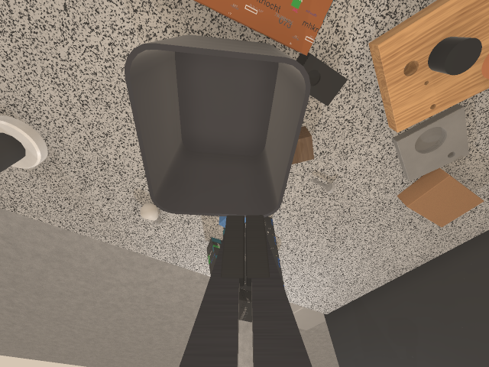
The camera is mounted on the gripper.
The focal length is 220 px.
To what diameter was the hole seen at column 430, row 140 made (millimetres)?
51 millimetres
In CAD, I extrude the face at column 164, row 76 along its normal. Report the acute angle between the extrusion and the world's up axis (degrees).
90°
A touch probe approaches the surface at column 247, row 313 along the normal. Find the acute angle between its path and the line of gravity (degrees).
29°
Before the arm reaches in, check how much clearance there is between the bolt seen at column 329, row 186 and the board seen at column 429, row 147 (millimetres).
123 millimetres
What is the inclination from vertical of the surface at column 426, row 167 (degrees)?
90°
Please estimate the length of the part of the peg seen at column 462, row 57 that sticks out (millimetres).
30 millimetres
